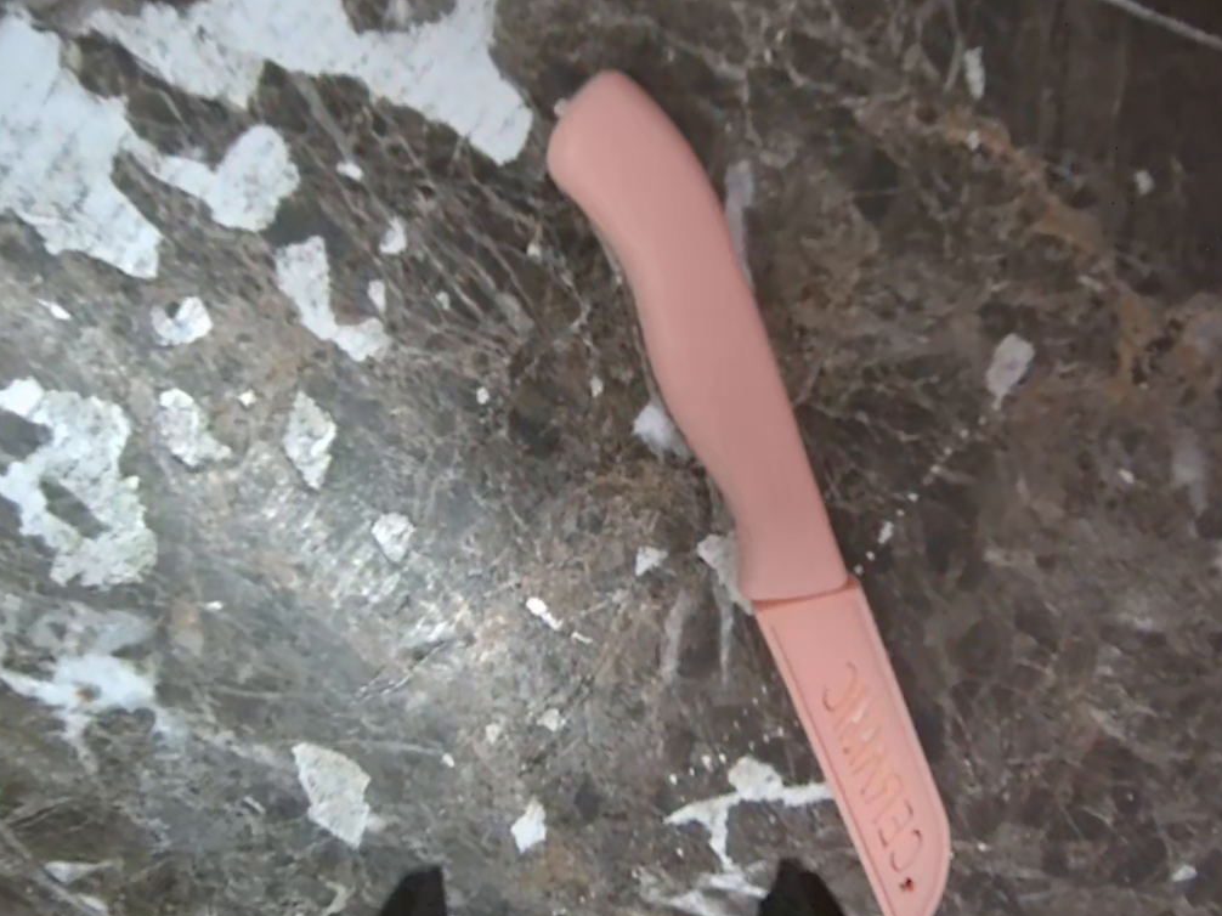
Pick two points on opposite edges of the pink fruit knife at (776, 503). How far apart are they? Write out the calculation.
True size ≈ 16.0 cm
Opposite edges: (588, 83), (946, 881)
Size in the image = √((946 − 588)² + (881 − 83)²) = 875 px
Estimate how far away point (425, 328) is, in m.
0.14
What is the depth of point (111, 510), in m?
0.14
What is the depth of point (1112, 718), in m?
0.17
